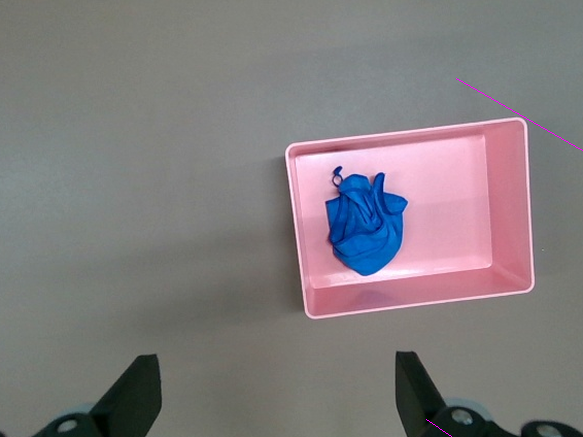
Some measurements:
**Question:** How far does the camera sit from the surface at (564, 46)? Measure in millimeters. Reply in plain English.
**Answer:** That's 586mm.

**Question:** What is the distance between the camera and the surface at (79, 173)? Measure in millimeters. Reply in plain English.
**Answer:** It's 631mm away.

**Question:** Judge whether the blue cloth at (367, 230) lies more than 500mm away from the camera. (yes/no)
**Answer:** Yes

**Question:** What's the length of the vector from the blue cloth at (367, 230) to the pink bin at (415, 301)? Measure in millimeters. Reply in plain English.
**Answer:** I get 124mm.

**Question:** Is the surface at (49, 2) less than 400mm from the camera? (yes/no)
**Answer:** No

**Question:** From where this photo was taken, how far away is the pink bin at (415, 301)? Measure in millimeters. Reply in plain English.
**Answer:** The depth is 564mm.

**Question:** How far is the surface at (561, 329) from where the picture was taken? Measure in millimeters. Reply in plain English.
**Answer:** Its depth is about 649mm.

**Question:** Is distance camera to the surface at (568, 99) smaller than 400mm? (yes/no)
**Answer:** No

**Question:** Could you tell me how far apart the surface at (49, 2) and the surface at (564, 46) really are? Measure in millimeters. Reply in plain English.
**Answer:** roughly 778mm

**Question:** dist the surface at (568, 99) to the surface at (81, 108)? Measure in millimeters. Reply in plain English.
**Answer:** My estimate is 751mm.

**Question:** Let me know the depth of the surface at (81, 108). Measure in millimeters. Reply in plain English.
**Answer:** 617mm from the camera.

